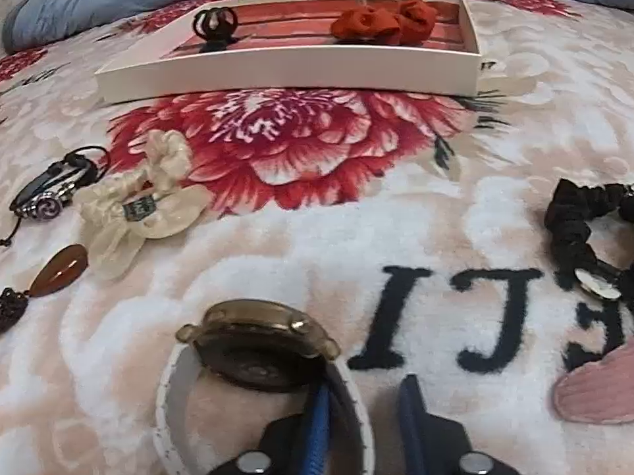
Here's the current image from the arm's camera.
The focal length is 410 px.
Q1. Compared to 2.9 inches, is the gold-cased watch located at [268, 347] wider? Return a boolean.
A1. False

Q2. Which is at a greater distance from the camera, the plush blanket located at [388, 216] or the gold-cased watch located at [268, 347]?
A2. The plush blanket

